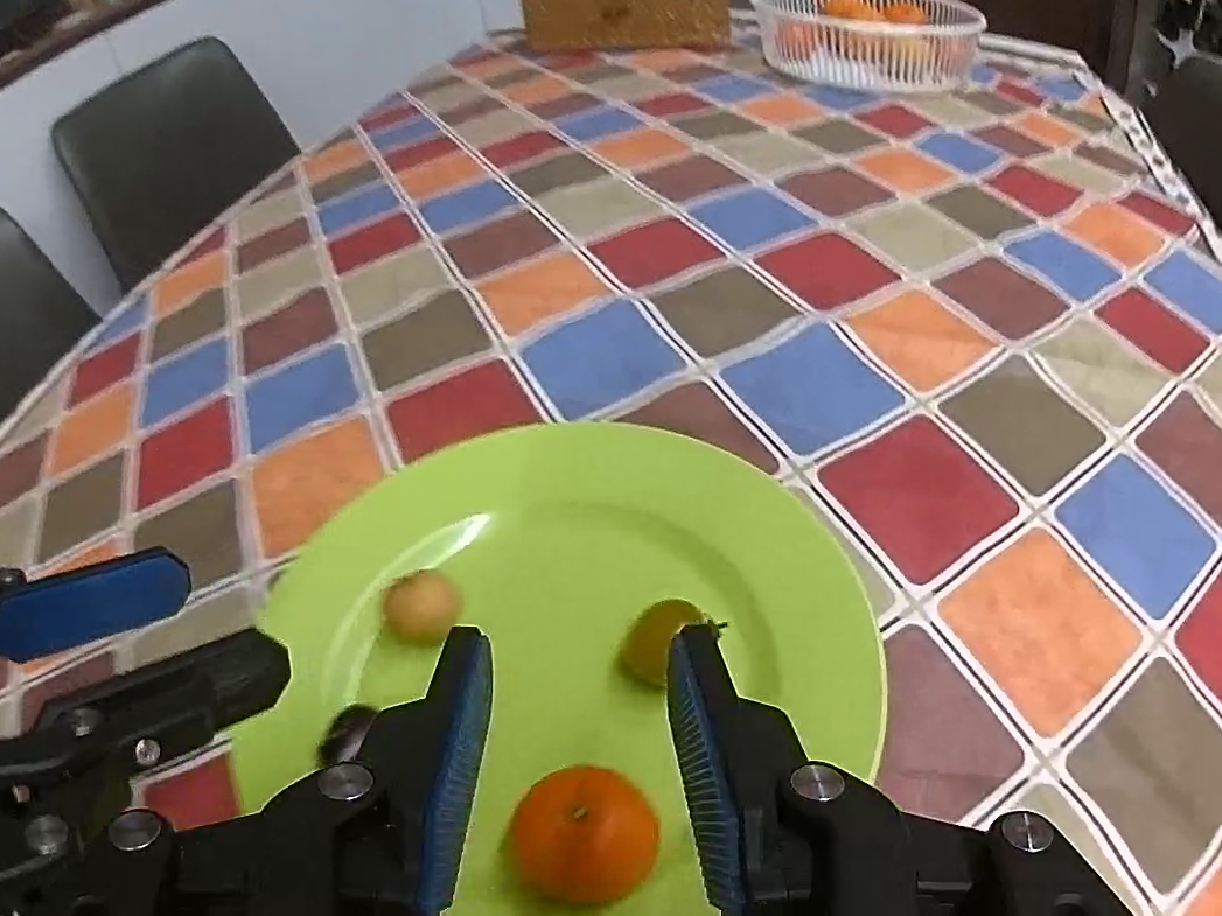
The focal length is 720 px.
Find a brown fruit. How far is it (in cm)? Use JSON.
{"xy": [423, 605], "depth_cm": 23.9}
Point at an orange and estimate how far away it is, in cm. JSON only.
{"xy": [584, 831], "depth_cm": 16.8}
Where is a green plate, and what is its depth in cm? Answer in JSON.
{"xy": [558, 531], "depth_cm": 27.7}
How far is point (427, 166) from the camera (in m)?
0.588
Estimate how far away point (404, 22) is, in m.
1.443
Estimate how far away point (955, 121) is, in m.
0.537
